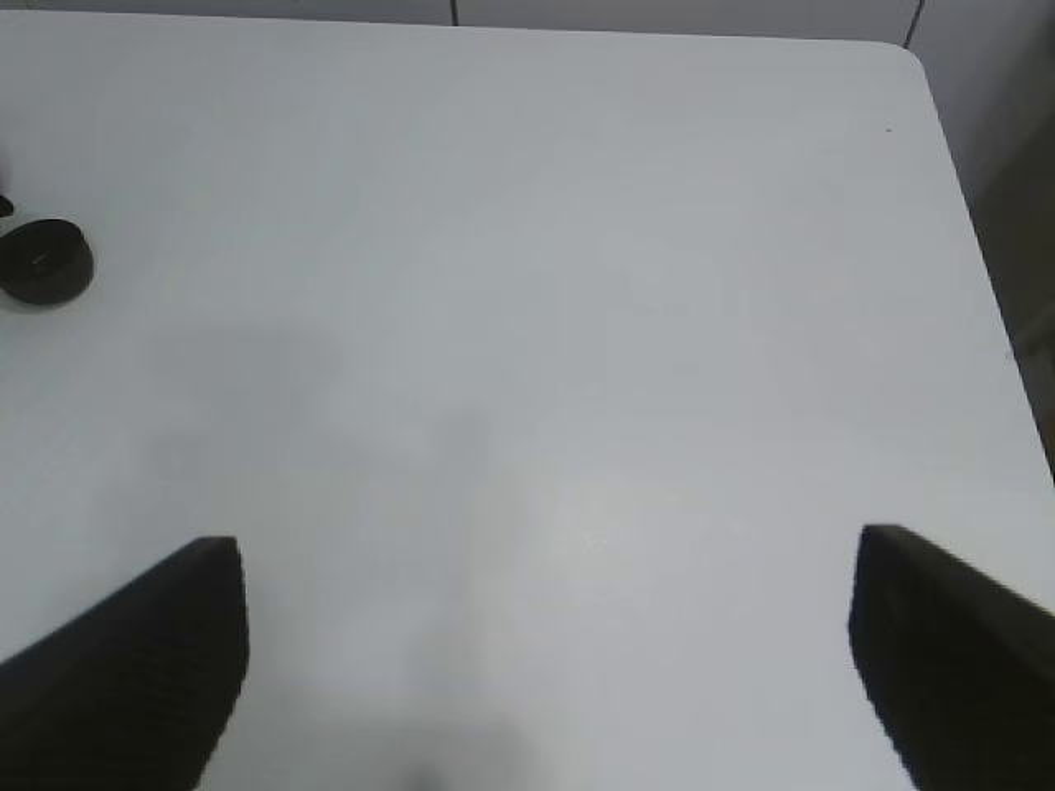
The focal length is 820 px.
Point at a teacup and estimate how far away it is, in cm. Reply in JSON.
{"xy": [45, 266], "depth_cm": 50.2}
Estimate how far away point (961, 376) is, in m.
0.510
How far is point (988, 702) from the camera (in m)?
0.088
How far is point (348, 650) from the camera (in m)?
0.388
